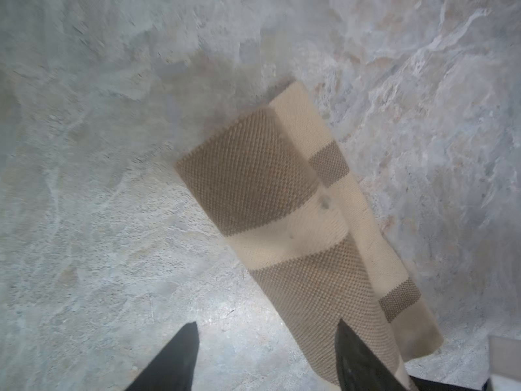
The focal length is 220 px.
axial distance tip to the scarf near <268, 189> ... 63mm.
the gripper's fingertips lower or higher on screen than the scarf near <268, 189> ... Lower.
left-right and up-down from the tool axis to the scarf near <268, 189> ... Left 1mm, up 33mm.
